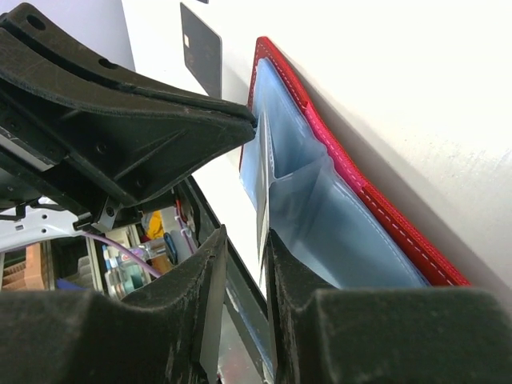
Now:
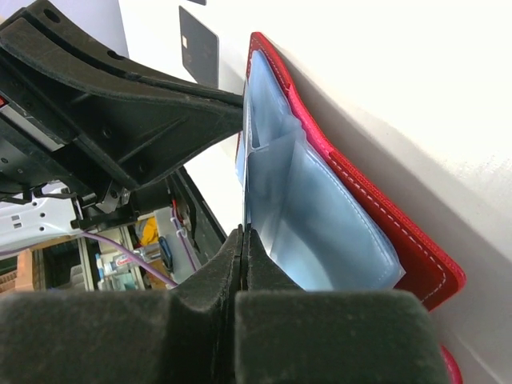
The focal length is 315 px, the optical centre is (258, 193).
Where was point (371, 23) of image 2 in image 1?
[393, 36]
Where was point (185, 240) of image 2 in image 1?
[189, 239]
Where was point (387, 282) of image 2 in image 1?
hidden
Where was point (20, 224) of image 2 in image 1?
[22, 226]
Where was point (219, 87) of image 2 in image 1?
[222, 93]
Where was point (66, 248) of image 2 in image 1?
[73, 239]
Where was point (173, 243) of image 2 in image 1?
[177, 240]
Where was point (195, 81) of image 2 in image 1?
[197, 85]
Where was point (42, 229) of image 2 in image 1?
[44, 231]
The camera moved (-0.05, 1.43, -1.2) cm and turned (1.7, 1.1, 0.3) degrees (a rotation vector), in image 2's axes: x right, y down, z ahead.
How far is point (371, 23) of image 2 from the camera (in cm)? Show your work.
Same point in image 1: (393, 36)
Lens distortion: small
Corrected for the turn = (393, 36) rotated by (-1.7, -1.1, -0.3) degrees = (383, 48)
Parallax in y = 48 - 23 = 25 px
Pixels from centre = 48 - 193 = -145 px
Depth = (focal length × move down - pixels from centre × move ahead) / parallax = (315 × 1.43 - (-145) × (-1.2)) / 25 = (450.45 - 174) / 25 = 276.45 / 25 = 11.1 cm
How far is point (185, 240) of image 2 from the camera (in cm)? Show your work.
Same point in image 1: (189, 239)
Lens distortion: small
Corrected for the turn = (189, 239) rotated by (-1.7, -1.1, -0.3) degrees = (183, 249)
Parallax in y = 249 - 240 = 9 px, too small to triangulate
Depth ≈ 56.9 cm
